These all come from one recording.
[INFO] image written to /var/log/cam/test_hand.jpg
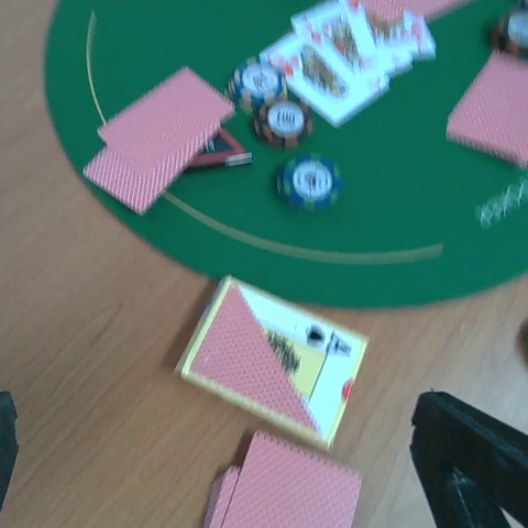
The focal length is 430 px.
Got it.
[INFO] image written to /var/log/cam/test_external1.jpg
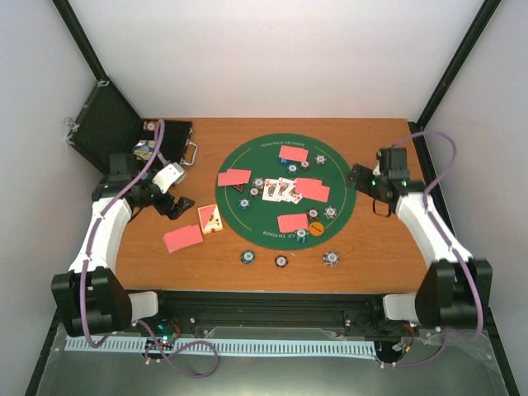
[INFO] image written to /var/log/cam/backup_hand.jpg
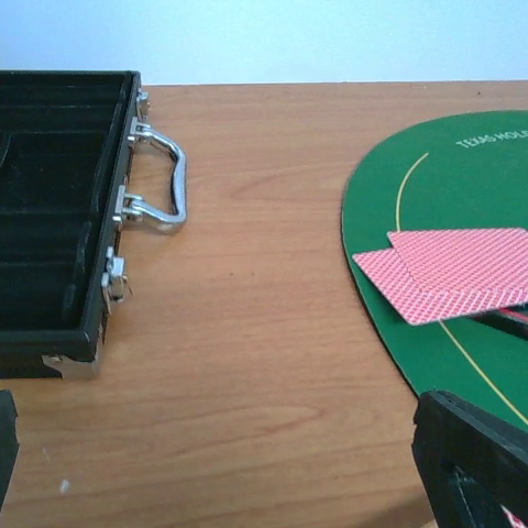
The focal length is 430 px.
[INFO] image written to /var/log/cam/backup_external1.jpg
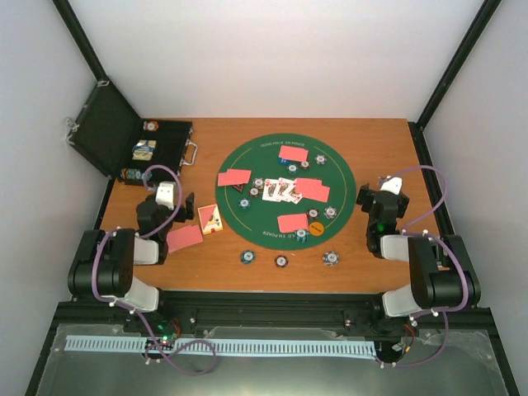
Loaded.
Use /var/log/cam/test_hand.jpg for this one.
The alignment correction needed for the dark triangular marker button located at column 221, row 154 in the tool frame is 0.2in right and 0.6in up.
